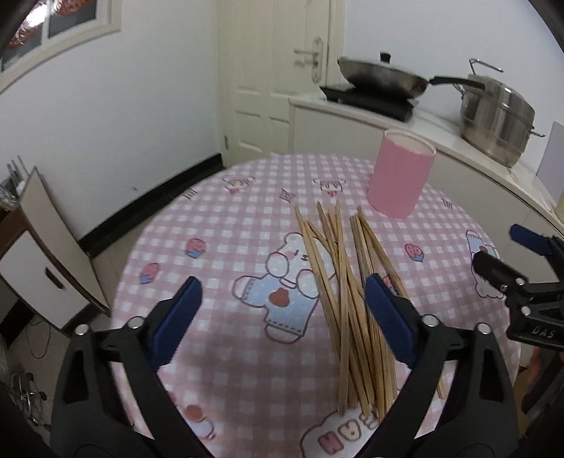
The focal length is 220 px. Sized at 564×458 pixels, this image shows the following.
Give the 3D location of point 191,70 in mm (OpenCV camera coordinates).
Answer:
(-640, -1026, 1162)

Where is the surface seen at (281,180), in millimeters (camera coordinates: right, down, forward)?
(-4, -62, 357)

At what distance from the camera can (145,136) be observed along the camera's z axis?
1.153 meters

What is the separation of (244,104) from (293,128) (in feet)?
2.921

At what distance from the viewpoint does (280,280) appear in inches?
8.55

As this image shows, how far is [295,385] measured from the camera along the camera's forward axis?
5.42 inches

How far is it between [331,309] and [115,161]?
147.4cm

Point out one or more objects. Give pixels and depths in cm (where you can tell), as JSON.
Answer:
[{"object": "pink checked cloth", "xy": [212, 240], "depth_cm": 25.6}, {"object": "black hob", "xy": [376, 102], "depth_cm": 48.5}, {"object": "steel pot", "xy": [501, 116]}, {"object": "white counter", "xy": [441, 141], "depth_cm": 40.9}, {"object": "white door", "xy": [271, 70], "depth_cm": 106.2}, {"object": "pink cylindrical holder", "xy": [400, 173], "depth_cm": 25.0}]

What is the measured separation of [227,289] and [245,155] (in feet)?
4.944

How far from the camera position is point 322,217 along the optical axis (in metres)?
0.281

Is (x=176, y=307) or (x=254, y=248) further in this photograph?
(x=254, y=248)

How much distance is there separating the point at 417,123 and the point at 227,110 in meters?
1.334

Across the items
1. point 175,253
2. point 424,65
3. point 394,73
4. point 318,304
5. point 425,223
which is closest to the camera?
point 318,304

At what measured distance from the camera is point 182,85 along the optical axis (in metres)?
1.181

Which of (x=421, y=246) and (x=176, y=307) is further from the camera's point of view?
(x=421, y=246)

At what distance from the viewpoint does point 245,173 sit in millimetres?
375

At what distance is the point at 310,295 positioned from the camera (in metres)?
0.205

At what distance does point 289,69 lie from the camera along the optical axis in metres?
0.995
